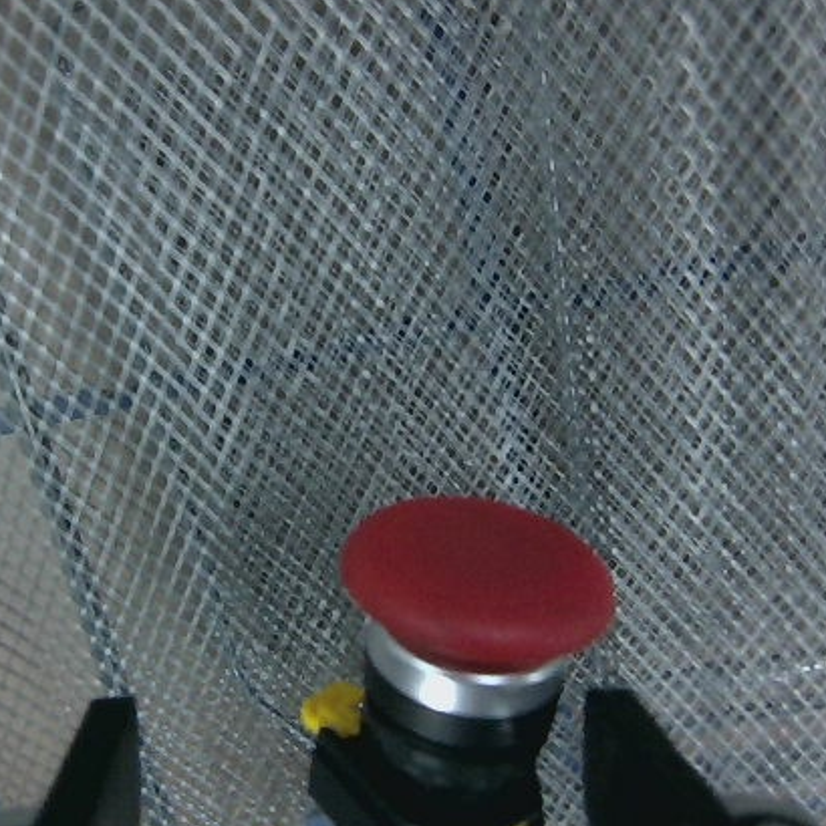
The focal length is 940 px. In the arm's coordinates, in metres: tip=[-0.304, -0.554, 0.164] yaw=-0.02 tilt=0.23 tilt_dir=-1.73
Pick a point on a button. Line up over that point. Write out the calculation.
Button: at (478, 593)
Going straight down, the gripper lands at: (349, 600)
Offset right in the picture ≈ 0.026 m
Offset up in the picture ≈ 0.006 m
Picture right, in the arm's axes = (cos(yaw), sin(yaw)) = (cos(-0.02), sin(-0.02)) = (1.000, -0.020)
Picture up, in the arm's axes = (-sin(yaw), cos(yaw)) = (0.020, 1.000)
Move = offset right × picture right + offset up × picture up = 0.026 × (1.000, -0.020) + 0.006 × (0.020, 1.000) = (0.026, 0.005) m
Goal = tip + move = (-0.304, -0.554) + (0.026, 0.005) = (-0.278, -0.549) m
Length of the move = √(0.026² + 0.005²) = 0.026 m
Already lined up (within 0.02 m)? 0.026 ≥ 0.02, so no
